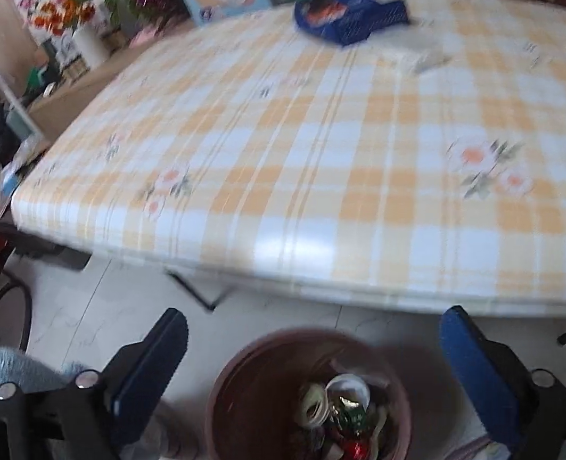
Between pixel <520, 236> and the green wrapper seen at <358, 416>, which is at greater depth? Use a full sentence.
Of the pair pixel <520, 236> and the green wrapper seen at <358, 416>, the one farther out is the green wrapper seen at <358, 416>.

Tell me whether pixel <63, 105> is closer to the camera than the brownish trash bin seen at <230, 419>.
No

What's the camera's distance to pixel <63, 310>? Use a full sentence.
The camera is separated from pixel <63, 310> by 97.1 cm.

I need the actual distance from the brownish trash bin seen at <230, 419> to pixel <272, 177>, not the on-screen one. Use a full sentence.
The distance from the brownish trash bin seen at <230, 419> to pixel <272, 177> is 35.3 cm.

